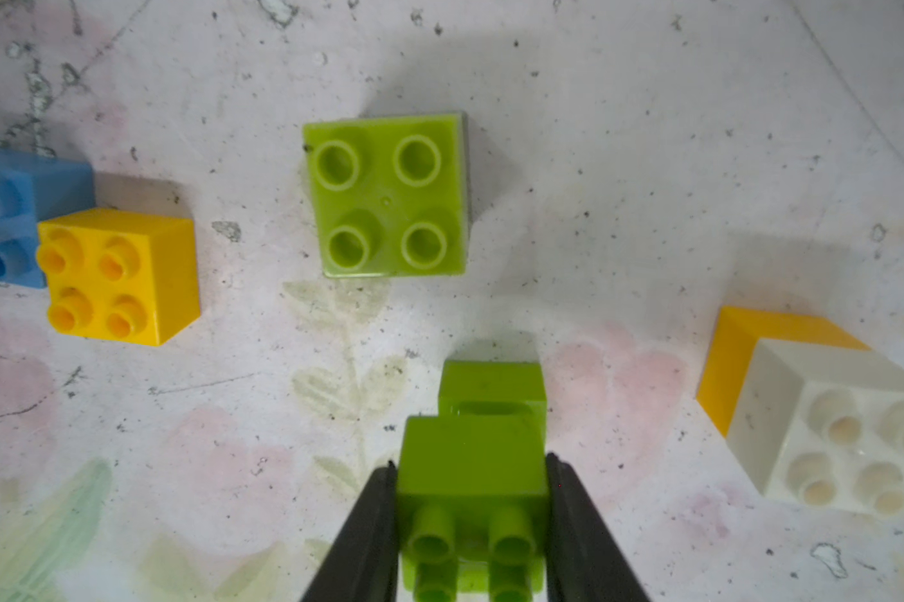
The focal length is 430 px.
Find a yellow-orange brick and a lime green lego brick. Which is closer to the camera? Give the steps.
Yellow-orange brick: at (117, 259), depth ≈ 11.7 cm
Lime green lego brick: at (388, 168), depth ≈ 8.8 cm
Comparison: 8.8 < 11.7
Closer: lime green lego brick
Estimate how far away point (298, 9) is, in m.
0.118
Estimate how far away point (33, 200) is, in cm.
11.7
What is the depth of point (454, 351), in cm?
14.3
